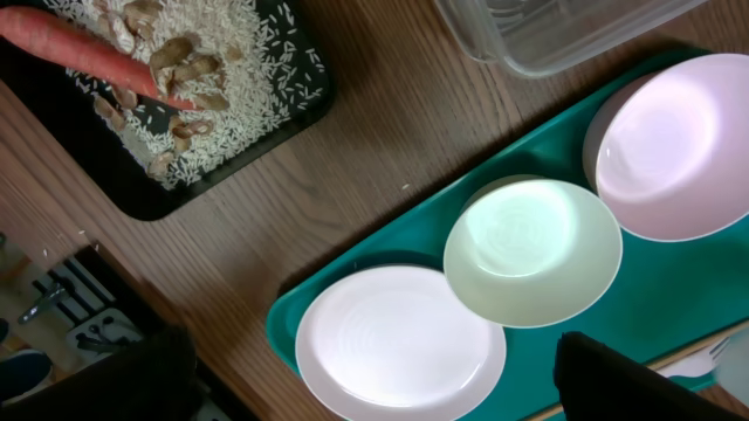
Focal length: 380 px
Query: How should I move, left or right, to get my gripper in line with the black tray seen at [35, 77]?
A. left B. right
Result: A
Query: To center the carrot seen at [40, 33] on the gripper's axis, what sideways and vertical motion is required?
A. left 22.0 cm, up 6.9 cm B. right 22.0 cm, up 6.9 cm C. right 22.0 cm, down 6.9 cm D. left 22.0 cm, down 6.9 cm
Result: A
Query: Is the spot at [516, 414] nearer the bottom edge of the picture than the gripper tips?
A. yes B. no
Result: A
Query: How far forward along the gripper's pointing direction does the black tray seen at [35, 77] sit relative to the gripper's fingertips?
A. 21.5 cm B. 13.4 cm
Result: A
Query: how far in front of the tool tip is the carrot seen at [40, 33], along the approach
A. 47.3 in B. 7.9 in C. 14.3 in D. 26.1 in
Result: B
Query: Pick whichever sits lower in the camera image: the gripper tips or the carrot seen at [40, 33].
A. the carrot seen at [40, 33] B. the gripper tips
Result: B
